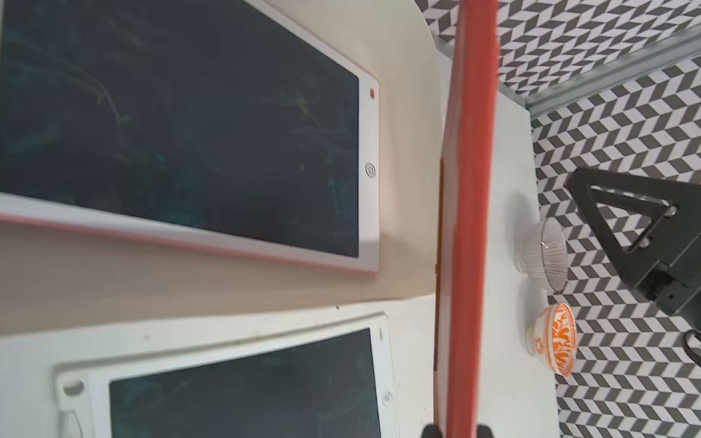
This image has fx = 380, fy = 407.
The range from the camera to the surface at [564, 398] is 74 centimetres.
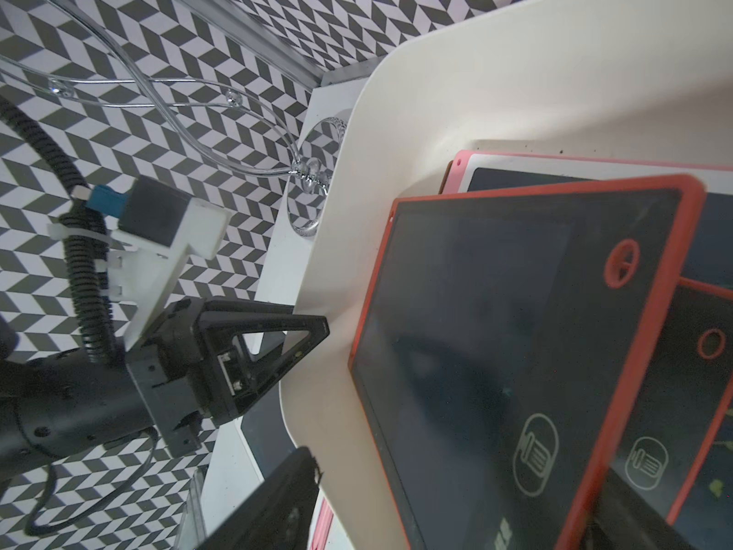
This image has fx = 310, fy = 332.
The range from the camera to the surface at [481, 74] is 17 centimetres.
